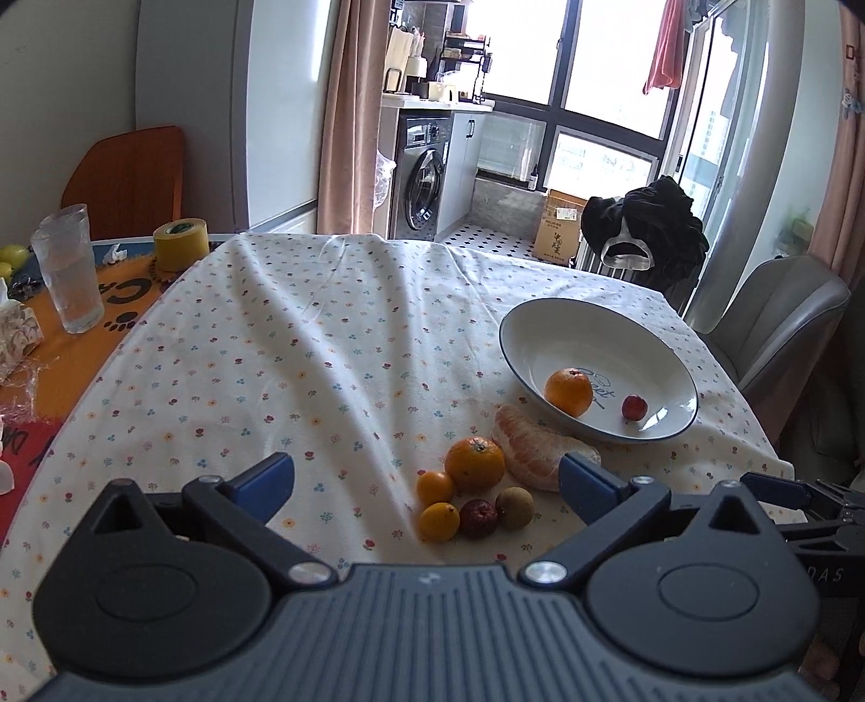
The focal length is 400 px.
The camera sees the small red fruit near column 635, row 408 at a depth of 13 in.
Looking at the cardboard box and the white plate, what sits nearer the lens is the white plate.
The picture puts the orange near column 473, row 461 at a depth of 10 in.
